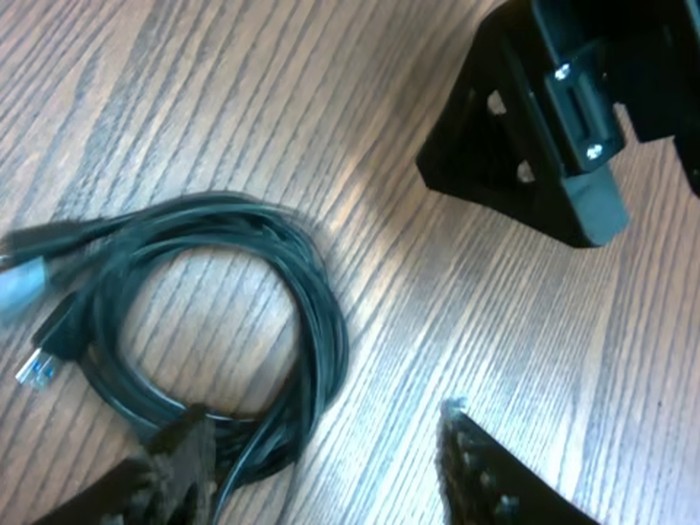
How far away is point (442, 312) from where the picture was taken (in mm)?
235

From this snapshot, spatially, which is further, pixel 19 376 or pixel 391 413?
pixel 391 413

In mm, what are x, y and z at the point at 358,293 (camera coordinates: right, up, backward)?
(3, -15, -222)

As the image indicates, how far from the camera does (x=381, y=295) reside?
22.6 centimetres

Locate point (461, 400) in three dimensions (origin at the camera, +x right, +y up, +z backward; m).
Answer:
(0.054, -0.067, -0.232)

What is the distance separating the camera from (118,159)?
0.643ft

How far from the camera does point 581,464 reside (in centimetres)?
25.0

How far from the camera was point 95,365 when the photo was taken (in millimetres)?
183

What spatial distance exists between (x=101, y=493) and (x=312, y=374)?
15.2 cm

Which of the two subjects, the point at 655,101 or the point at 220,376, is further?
the point at 220,376

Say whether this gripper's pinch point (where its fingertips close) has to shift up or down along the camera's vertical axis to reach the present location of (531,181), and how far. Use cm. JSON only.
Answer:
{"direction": "up", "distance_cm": 5.8}

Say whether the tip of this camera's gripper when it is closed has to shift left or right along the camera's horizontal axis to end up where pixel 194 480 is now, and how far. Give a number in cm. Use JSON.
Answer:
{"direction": "left", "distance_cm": 2.4}

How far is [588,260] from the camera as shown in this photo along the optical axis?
0.878ft

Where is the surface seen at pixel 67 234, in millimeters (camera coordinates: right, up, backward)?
(-113, 11, -186)

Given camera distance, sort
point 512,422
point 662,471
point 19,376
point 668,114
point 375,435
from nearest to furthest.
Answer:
1. point 668,114
2. point 19,376
3. point 375,435
4. point 512,422
5. point 662,471

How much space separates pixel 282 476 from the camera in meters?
0.201

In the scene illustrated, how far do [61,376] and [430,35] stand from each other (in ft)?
0.781

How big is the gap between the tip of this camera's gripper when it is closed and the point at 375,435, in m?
0.130

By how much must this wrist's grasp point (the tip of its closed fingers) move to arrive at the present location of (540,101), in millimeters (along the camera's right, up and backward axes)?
(51, 74, -24)

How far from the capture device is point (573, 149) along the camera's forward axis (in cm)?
11.9

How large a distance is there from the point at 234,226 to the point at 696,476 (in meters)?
0.290

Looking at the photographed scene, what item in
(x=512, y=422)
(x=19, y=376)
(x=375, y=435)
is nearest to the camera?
(x=19, y=376)

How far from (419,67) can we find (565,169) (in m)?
0.148

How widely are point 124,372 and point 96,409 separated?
1.7cm

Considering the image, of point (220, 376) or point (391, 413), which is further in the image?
point (391, 413)

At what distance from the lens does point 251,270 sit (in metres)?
0.208

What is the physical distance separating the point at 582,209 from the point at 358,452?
14.4 cm
